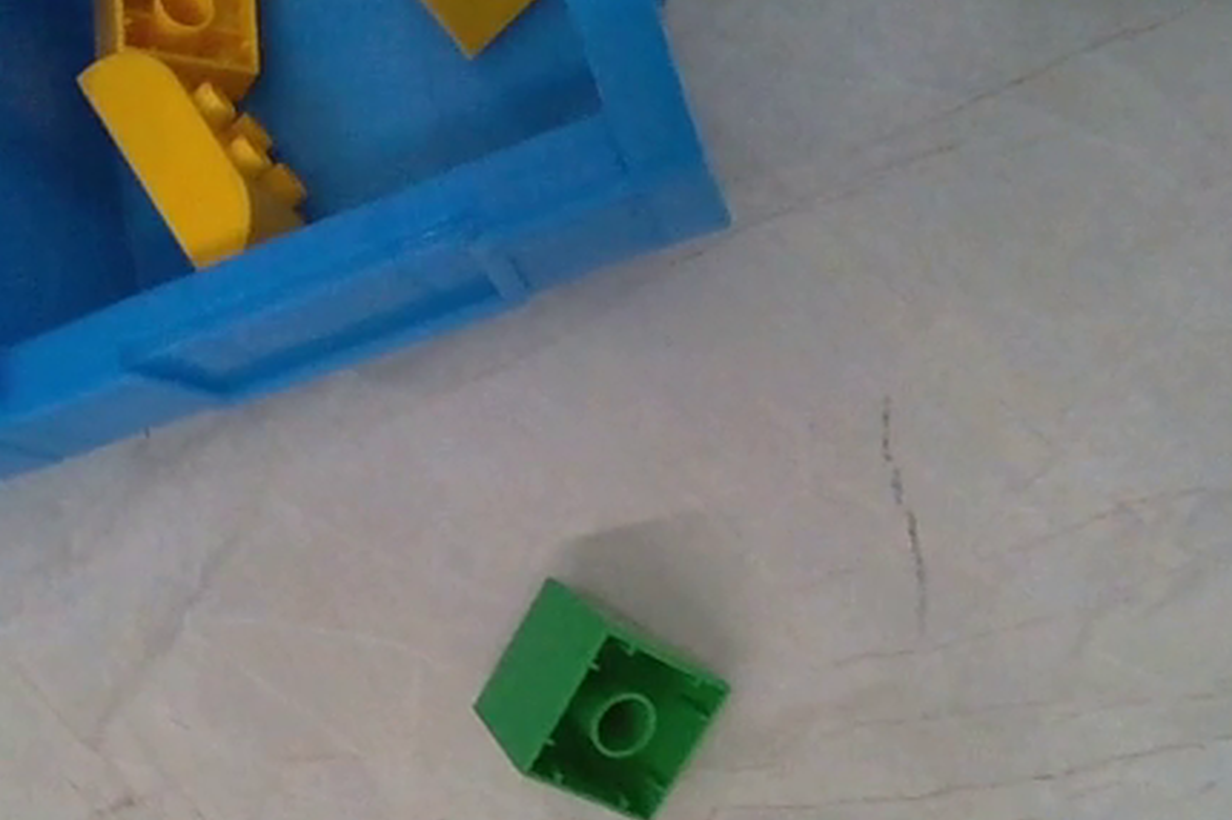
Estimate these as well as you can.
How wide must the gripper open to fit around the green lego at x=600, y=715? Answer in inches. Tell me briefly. Measured across, the green lego at x=600, y=715 comes to 1.6 inches.
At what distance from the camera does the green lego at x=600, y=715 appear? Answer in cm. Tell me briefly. The camera sees the green lego at x=600, y=715 at a depth of 20.8 centimeters.
